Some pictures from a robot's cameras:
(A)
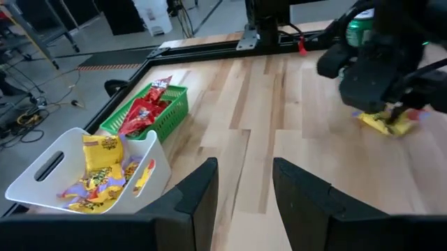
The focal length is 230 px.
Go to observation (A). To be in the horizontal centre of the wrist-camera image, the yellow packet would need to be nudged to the right.
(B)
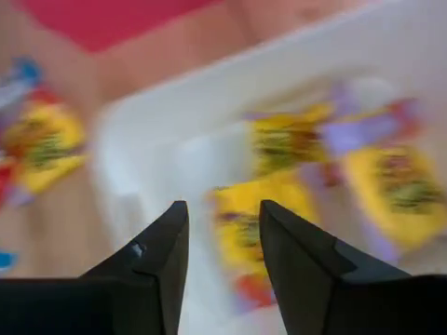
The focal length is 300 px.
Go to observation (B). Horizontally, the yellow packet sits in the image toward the left.
